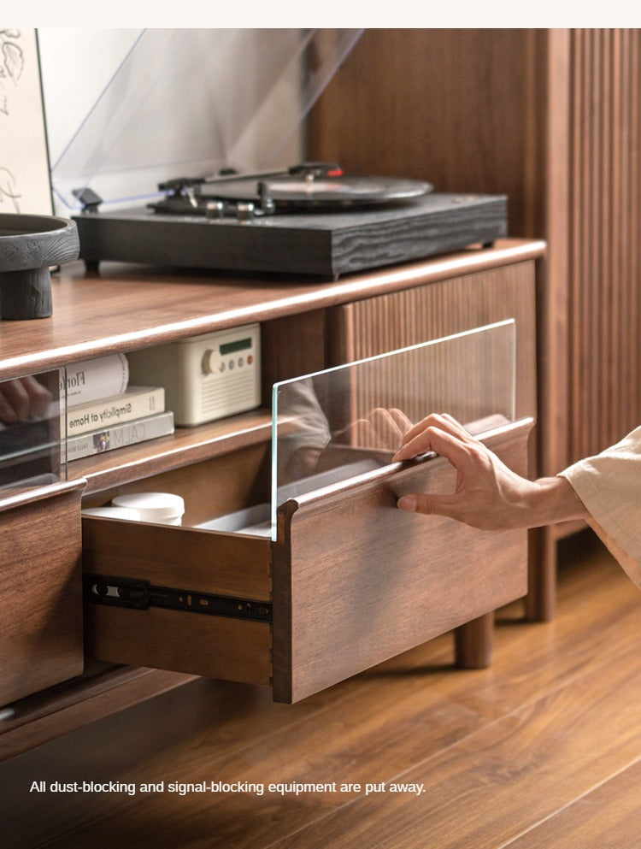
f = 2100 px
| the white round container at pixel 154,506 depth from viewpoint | 6.9 ft |
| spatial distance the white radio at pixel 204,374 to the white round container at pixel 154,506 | 0.7 ft |
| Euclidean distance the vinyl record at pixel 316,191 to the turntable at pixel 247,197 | 0.3 ft |
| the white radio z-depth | 7.4 ft |
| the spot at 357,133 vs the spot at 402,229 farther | the spot at 357,133 |
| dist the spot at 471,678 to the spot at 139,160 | 2.6 ft |
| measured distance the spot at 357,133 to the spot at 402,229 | 1.6 ft |
